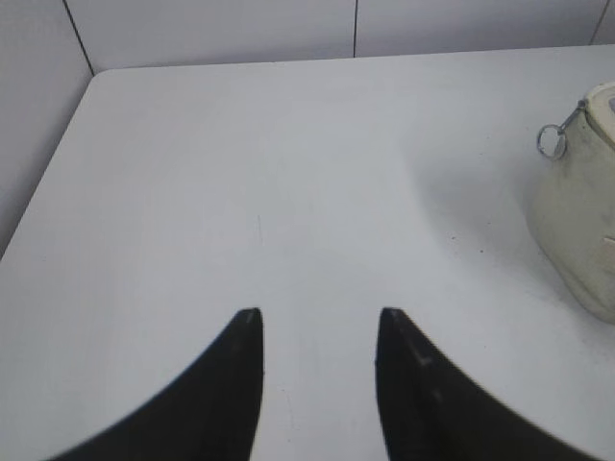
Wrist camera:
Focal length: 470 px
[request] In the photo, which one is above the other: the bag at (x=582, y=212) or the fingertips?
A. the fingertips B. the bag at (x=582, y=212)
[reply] B
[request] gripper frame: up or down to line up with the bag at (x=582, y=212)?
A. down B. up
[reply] A
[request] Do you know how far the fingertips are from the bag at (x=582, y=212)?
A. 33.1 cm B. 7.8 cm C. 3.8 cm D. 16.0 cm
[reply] A
